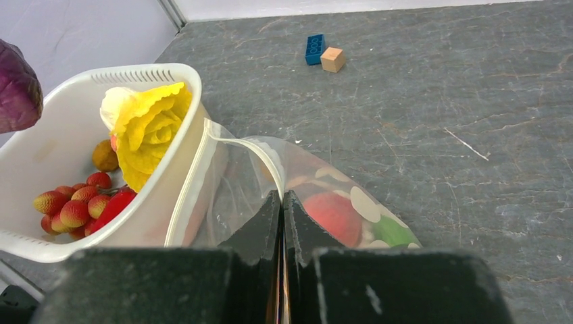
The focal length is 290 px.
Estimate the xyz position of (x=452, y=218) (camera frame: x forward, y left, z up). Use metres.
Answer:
(0.332, -0.191, -0.063)

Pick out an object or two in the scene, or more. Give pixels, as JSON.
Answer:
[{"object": "zip-top bag", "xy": [230, 179]}]

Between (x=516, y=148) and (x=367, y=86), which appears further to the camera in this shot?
(x=367, y=86)

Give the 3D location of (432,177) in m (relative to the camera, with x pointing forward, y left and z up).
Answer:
(0.366, -0.185, -0.018)

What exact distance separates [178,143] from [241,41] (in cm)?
44.4

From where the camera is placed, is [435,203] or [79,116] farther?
[79,116]

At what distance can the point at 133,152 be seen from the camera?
355 millimetres

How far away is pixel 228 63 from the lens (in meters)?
0.65

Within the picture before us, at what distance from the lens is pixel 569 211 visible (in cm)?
30.1

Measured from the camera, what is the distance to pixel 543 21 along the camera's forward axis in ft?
1.48

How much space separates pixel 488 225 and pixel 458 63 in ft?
0.88

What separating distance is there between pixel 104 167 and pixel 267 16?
0.50 metres

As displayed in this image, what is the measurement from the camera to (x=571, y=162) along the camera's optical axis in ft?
1.07

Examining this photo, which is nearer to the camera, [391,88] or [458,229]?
[458,229]

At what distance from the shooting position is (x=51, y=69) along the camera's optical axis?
2.085ft

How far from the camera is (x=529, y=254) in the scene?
29.1cm

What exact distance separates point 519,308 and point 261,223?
0.31 meters

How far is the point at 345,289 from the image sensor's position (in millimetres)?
31
